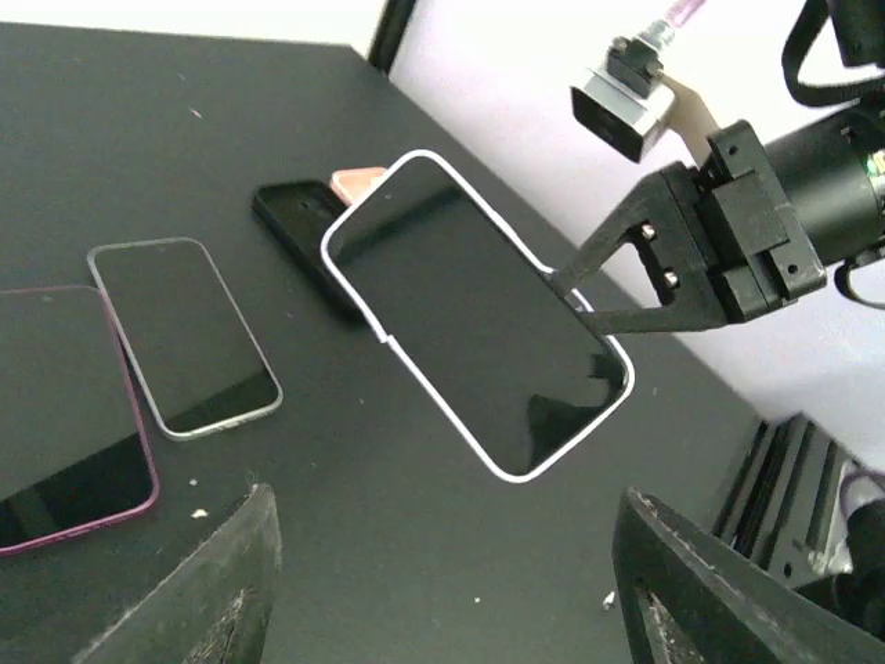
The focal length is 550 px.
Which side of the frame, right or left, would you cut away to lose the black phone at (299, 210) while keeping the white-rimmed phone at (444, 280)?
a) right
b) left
b) left

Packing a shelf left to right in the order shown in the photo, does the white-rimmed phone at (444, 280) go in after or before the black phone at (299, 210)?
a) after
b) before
a) after

